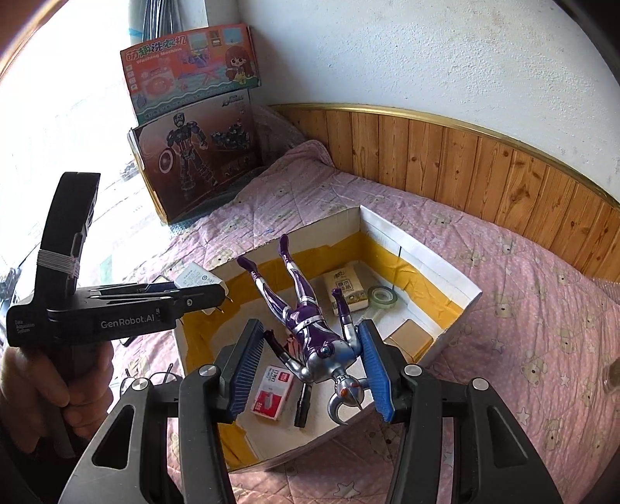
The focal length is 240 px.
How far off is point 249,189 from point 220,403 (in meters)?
0.684

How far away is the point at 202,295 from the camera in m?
0.167

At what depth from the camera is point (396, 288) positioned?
0.356 m

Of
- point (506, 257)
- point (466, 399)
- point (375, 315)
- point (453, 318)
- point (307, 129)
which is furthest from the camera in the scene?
point (307, 129)

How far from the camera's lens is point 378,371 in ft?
0.269

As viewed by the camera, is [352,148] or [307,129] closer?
[352,148]

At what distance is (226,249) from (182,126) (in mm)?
425

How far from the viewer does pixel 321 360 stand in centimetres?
10.3

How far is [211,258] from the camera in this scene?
1.611 feet

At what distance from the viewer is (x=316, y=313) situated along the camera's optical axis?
0.121 meters

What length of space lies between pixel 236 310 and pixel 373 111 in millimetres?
587

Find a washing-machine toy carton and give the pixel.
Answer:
(190,66)

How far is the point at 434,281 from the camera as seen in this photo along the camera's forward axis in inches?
10.85

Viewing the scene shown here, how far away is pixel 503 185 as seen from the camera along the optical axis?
402mm

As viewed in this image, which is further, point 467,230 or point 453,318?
point 467,230

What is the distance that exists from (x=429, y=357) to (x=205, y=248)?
1.645 feet

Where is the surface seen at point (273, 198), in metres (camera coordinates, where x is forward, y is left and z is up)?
(0.645, 0.101, 0.179)

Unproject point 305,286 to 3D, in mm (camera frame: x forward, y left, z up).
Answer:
(136, 2, -13)
